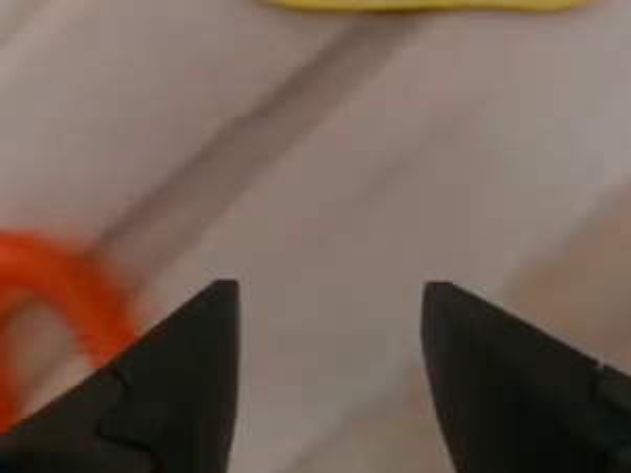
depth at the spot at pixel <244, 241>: 0.135m
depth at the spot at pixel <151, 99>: 0.136m
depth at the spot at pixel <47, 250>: 0.136m
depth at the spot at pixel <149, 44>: 0.135m
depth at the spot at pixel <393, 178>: 0.132m
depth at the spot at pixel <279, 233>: 0.135m
